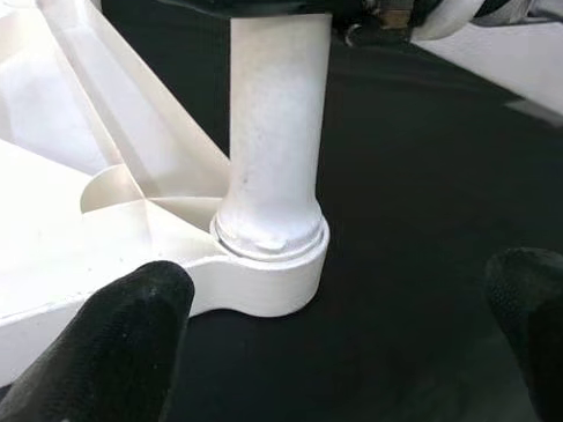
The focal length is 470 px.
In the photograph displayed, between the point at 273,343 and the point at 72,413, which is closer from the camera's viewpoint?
the point at 72,413

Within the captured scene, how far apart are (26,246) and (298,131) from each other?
0.111 metres

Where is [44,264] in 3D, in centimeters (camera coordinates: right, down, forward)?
(-8.9, 2.0, 18.3)

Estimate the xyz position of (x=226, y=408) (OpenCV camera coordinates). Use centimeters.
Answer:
(-2.2, 8.0, 19.1)

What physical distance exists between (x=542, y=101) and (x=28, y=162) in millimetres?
478

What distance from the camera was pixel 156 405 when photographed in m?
0.078

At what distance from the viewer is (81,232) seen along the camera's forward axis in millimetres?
189

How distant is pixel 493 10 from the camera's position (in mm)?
184

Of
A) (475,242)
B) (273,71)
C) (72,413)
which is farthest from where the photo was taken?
(475,242)

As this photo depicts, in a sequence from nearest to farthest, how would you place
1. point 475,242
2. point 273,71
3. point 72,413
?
point 72,413
point 273,71
point 475,242

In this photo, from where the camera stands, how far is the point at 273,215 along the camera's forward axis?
20.4cm

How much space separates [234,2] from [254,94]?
0.154 ft

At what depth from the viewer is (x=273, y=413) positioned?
194 millimetres

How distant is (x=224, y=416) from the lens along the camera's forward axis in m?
0.189

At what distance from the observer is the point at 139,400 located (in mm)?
73

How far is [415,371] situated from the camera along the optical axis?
0.714ft

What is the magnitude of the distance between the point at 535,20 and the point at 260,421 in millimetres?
207

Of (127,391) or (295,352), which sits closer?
(127,391)

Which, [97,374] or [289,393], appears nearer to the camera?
[97,374]

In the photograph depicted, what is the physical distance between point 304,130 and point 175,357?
11.9 cm

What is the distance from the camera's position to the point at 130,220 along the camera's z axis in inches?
7.75

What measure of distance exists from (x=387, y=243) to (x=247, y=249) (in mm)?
110

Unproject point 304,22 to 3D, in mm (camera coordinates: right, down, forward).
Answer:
(8, -63, 159)
